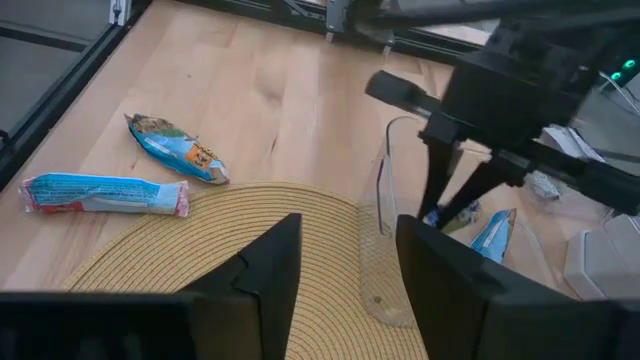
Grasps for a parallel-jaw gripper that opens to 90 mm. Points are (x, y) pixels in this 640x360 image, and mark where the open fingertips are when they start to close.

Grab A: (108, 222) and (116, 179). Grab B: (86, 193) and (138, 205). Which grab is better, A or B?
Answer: A

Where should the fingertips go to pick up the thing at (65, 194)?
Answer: [[107, 234], [128, 169]]

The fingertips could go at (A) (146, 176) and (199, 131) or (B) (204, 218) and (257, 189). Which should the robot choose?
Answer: A

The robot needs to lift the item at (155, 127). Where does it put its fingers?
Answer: [[150, 173], [203, 141]]

